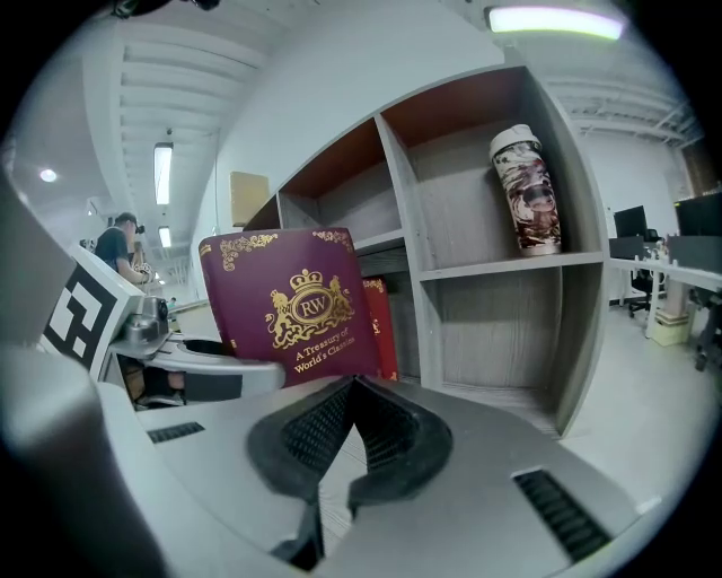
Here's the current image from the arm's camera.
[request] Please compare point (489, 343) and point (366, 194) and say which is nearer to the camera.
[reply] point (489, 343)
[request] Camera distance of point (464, 167)? I need it in cm.
[reply] about 25.1 cm
[request] how much behind point (318, 270) is point (311, 200)
I need it in cm.
[reply] about 28.7 cm
